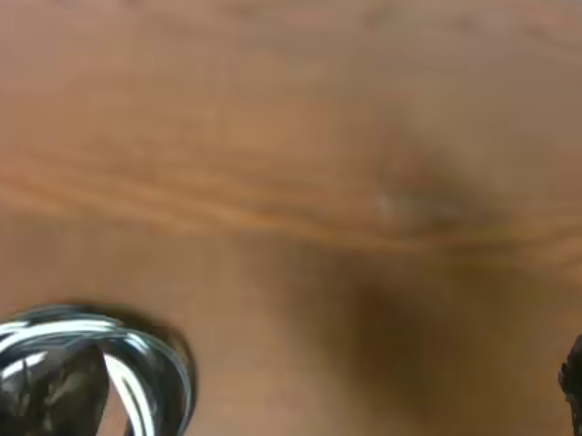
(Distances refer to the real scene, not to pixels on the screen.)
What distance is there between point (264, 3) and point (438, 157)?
9.32 inches

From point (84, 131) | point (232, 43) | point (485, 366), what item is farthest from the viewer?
point (232, 43)

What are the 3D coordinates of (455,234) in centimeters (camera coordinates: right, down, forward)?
(12.2, 1.3, 33.1)

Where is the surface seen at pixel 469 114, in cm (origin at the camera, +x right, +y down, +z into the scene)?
(15.6, -9.0, 38.9)

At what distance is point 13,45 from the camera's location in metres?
0.422

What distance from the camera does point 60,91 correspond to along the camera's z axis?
0.397 meters

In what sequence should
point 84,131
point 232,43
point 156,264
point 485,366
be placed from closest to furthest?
point 485,366 → point 156,264 → point 84,131 → point 232,43

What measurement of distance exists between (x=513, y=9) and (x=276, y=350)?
1.388 feet

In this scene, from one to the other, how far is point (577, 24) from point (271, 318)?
1.428 ft

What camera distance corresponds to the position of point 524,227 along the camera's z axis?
1.098ft

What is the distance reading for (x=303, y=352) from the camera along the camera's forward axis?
0.291 m

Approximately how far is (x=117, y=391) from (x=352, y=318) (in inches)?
5.85

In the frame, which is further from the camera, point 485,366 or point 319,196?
point 319,196

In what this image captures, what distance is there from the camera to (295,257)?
1.061ft

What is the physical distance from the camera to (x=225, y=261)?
0.322 metres

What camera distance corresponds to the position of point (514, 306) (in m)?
0.304

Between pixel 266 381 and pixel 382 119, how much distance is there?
0.756 feet

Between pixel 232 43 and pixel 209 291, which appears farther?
pixel 232 43

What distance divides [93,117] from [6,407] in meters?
0.352

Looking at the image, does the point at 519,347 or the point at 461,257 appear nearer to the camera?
the point at 519,347

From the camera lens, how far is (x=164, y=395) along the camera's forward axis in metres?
0.270

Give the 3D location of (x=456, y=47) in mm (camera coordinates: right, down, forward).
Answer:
(160, -165, 430)

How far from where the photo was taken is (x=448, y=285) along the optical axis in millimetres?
312
